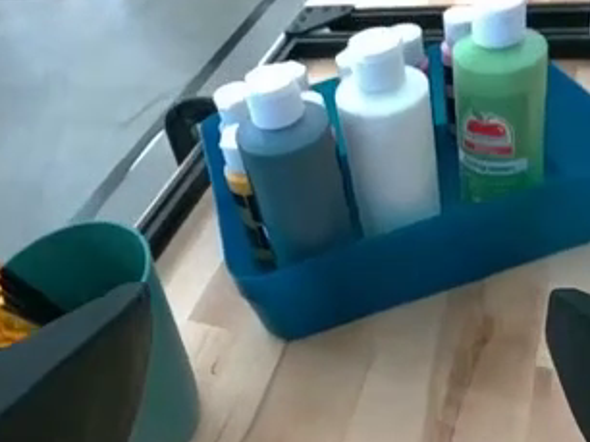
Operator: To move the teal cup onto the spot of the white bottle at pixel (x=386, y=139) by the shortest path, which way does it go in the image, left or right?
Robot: right
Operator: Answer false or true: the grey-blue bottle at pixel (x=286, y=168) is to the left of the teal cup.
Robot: false
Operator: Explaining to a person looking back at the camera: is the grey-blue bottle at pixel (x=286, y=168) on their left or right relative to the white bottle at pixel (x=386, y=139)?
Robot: right
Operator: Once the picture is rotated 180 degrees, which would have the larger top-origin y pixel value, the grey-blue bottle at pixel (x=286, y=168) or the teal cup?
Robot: the grey-blue bottle
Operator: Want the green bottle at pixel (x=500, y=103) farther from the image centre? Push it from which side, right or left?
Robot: left
